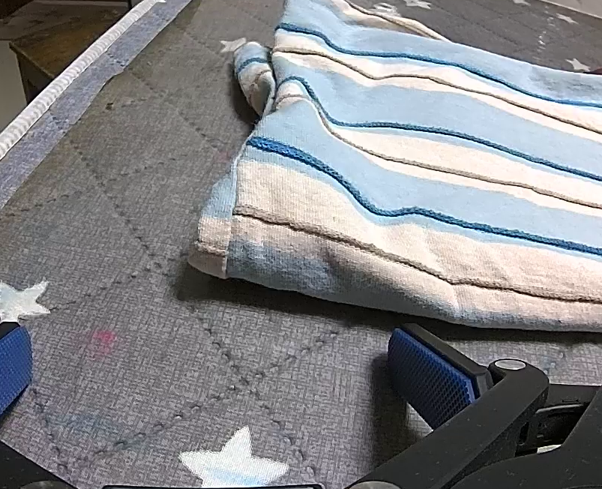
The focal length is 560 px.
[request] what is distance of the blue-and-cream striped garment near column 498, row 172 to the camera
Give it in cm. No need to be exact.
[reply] around 22 cm
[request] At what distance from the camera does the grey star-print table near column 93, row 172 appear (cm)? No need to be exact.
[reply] around 22 cm
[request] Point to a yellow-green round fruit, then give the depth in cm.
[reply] not in frame
